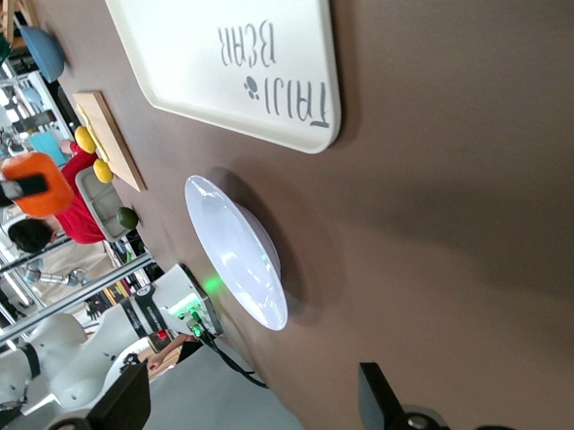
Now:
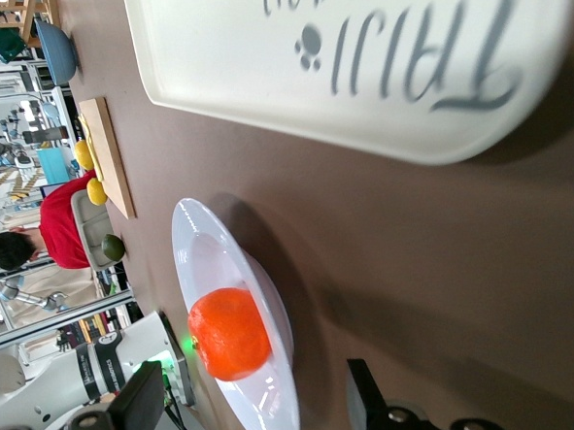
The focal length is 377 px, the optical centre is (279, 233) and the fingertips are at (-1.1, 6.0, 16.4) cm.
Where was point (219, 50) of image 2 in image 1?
[198, 79]
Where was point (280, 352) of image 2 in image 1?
[271, 269]
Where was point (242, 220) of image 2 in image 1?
[232, 185]
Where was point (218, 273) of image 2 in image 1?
[223, 222]
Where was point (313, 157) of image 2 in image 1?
[266, 145]
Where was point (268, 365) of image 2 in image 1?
[265, 276]
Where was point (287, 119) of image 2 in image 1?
[247, 126]
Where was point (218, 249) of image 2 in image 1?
[220, 206]
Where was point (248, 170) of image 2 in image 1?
[230, 152]
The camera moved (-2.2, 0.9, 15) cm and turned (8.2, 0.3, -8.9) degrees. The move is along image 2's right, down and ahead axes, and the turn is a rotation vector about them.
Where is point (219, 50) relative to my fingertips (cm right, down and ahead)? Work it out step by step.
Match in image 1: (198, 79)
Lens distortion: small
With the camera's turn undone = (198, 79) rotated by (-8.2, -0.3, 8.9) degrees = (219, 128)
Disparity in y = 128 - 50 = 78 px
Pixels from centre = 128 - 233 = -105 px
Depth = (focal length · move down - pixels from centre · move ahead) / disparity = (377 · 0.9 - (-105) · 15) / 78 = (339.3 - (-1575)) / 78 = 1914.3 / 78 = 24.5 cm
Right of the camera = (x - centre x) · depth / focal length = (219 - 279) · 24.5 / 377 = -3.9 cm
Down from the camera = (y - centre y) · depth / focal length = (50 - 233) · 24.5 / 377 = -11.9 cm
From the fingertips = (right, down, depth) - fingertips = (-3.9, -11.9, 24.5) - (-1.1, 6.0, 16.4) = (-2.8, -17.9, 8.1) cm
Between the fingers? no
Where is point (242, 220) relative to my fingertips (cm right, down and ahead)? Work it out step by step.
Match in image 1: (232, 185)
Lens distortion: small, but the point shifts too little to triangulate reliably
Depth ≈ 30.1 cm
Right of the camera = (x - centre x) · depth / focal length = (242 - 279) · 30.1 / 377 = -3.0 cm
Down from the camera = (y - centre y) · depth / focal length = (220 - 233) · 30.1 / 377 = -1.0 cm
From the fingertips = (right, down, depth) - fingertips = (-3.0, -1.0, 30.1) - (-1.1, 6.0, 16.4) = (-1.9, -7.0, 13.7) cm
Between the fingers? no
